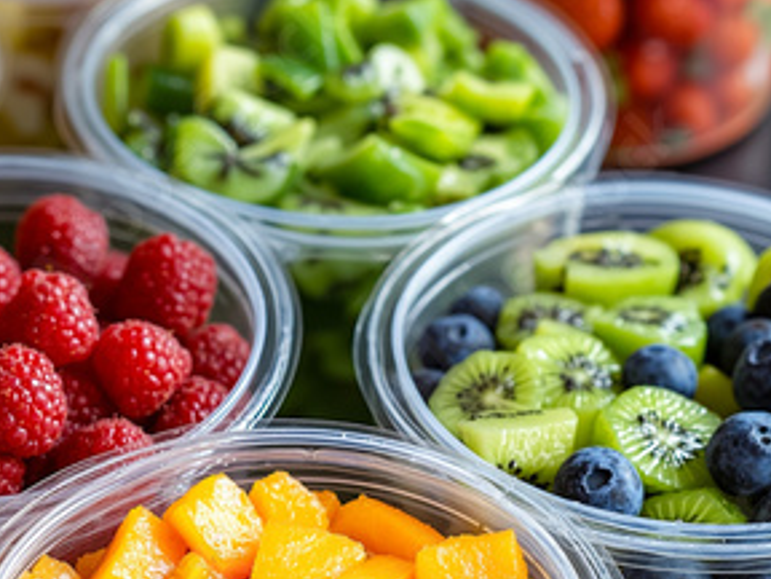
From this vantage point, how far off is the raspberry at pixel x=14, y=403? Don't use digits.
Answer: eighteen inches
